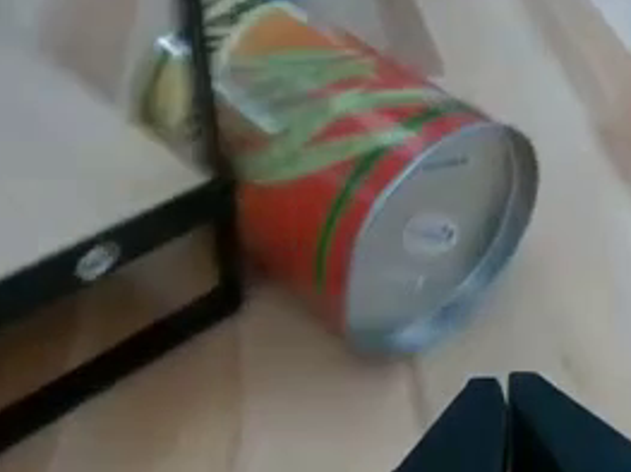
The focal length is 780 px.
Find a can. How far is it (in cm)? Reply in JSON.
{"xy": [387, 180], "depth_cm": 17.8}
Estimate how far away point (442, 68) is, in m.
0.33
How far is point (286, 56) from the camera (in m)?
0.20
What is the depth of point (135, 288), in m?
0.22
